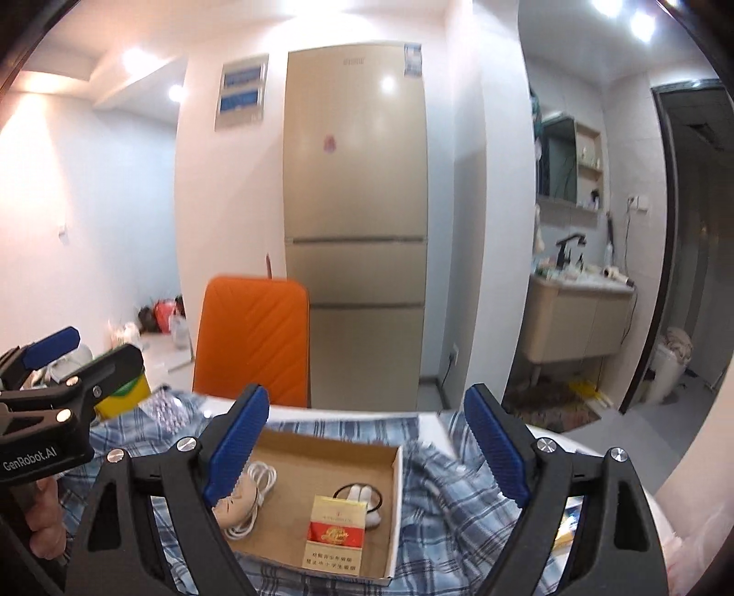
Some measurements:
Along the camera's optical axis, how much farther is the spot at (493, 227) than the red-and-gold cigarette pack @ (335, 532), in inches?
31.7

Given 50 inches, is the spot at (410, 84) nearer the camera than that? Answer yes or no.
Yes

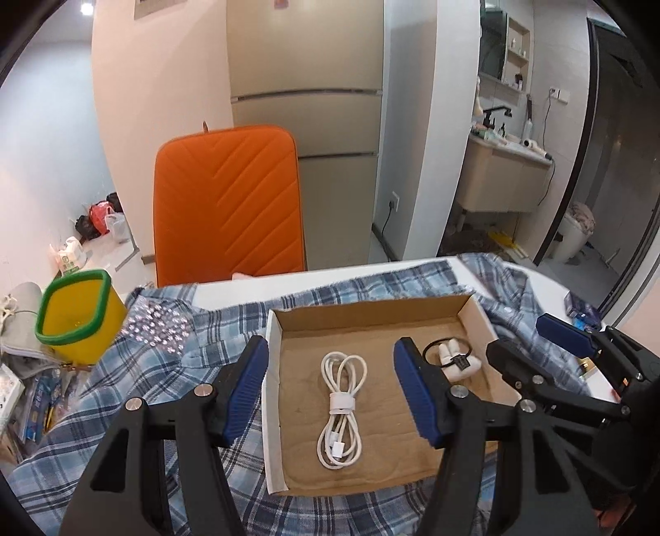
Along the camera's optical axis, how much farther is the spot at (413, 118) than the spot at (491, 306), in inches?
26.9

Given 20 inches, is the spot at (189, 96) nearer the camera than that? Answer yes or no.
No

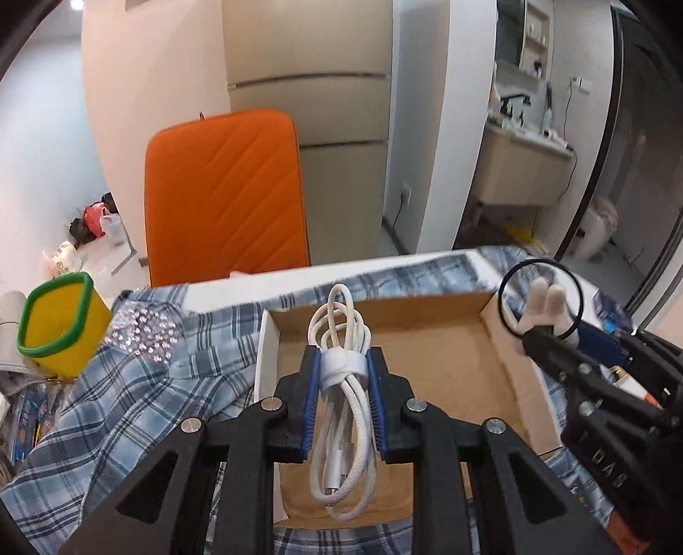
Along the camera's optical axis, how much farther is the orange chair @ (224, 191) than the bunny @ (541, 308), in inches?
12.5

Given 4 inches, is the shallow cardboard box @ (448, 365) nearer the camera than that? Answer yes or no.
No

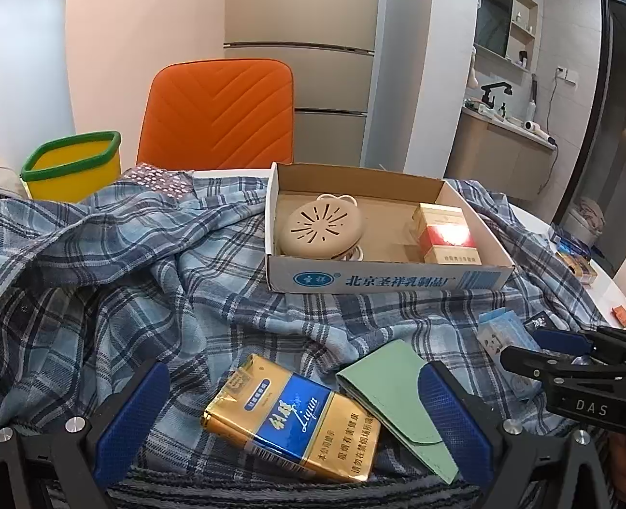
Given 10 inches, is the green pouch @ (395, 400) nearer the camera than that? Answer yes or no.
Yes

